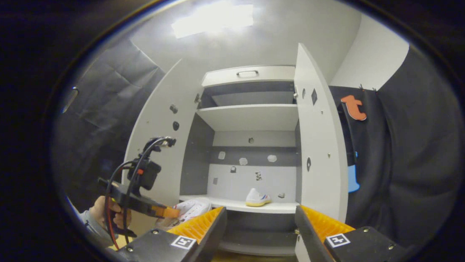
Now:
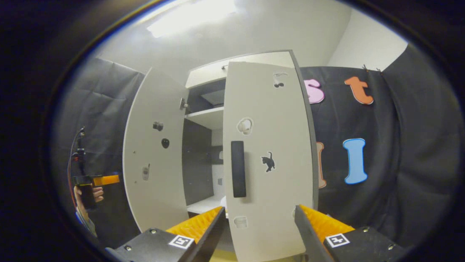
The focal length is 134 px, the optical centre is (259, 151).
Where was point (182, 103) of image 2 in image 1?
[196, 97]
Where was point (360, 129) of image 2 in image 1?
[354, 142]
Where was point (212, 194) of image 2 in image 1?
[205, 193]
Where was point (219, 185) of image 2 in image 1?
[214, 184]
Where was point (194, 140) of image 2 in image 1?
[198, 136]
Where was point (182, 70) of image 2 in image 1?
[200, 71]
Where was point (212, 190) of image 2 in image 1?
[206, 188]
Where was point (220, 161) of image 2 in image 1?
[219, 161]
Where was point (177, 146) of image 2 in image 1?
[184, 134]
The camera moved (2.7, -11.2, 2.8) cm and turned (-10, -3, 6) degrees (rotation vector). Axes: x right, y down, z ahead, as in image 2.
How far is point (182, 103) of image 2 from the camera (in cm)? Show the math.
Match in image 1: (196, 97)
Lens distortion: too large to triangulate
Estimated depth ≈ 47.2 cm
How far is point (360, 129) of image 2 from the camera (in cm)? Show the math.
Match in image 1: (354, 142)
Lens distortion: too large to triangulate
Estimated depth ≈ 69.3 cm
